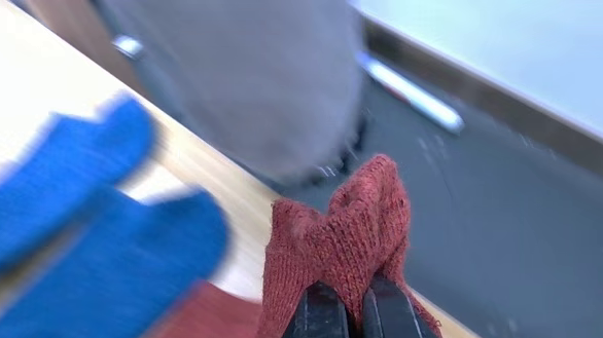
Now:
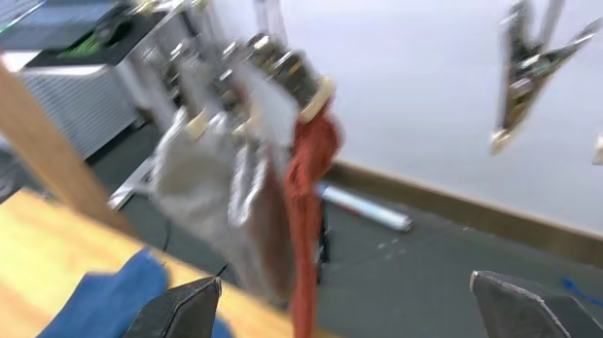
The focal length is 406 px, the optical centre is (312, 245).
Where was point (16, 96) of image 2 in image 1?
out of view
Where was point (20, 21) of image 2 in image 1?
out of view
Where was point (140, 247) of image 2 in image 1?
[131, 93]
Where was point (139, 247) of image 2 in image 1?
[130, 93]
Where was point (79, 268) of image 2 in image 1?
[54, 108]
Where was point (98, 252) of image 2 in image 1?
[79, 91]
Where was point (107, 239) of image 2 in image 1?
[92, 76]
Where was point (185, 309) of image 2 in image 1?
on the gripper
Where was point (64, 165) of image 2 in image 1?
out of view
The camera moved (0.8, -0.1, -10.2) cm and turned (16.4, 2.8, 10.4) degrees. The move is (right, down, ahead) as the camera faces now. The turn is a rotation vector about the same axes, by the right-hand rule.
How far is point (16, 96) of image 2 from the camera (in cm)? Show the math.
In image 1: out of view, so can't triangulate
Depth by eye ~ 42.5 cm
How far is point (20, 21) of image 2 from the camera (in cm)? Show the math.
In image 1: out of view, so can't triangulate
Depth by eye ~ 113.2 cm
